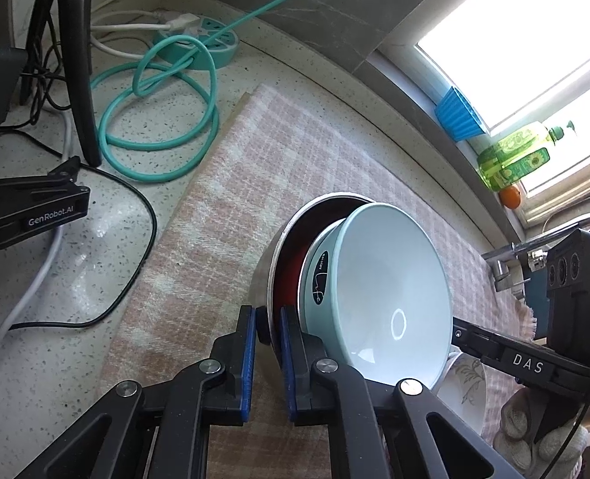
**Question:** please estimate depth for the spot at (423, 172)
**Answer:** 499 mm

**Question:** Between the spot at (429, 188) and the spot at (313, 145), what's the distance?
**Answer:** 317 mm

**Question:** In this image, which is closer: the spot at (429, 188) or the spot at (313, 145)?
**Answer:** the spot at (313, 145)

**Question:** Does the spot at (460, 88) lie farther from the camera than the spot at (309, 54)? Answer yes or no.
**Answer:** yes

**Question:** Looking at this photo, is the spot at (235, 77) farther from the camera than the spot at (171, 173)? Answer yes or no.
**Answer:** yes

